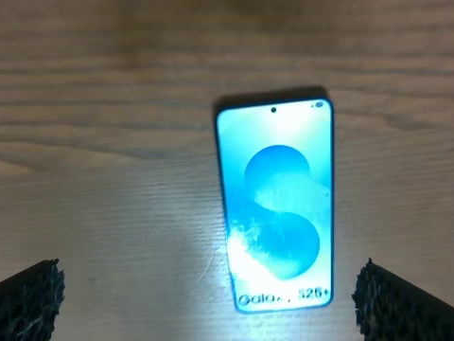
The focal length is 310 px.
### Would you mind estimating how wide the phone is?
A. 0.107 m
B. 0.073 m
B.

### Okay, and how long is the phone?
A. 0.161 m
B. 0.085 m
A.

